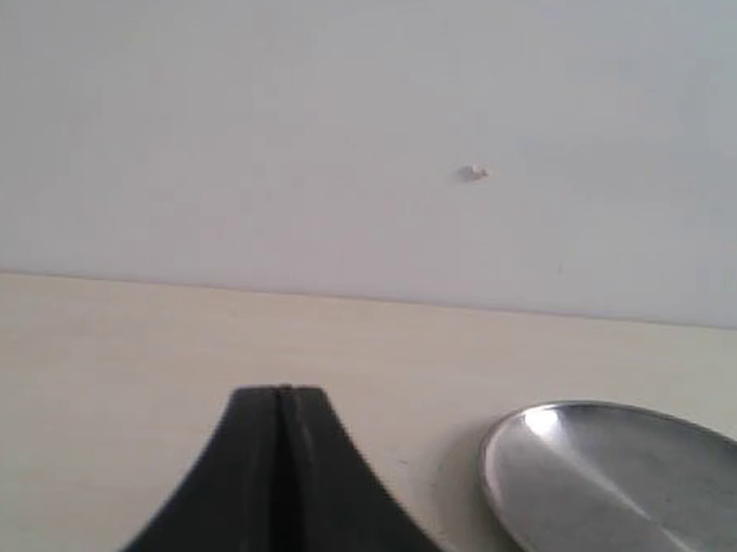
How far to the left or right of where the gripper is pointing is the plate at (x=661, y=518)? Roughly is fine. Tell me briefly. 219 millimeters to the right.
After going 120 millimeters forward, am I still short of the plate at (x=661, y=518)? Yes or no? yes
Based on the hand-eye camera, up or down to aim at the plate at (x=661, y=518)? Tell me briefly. The answer is down.
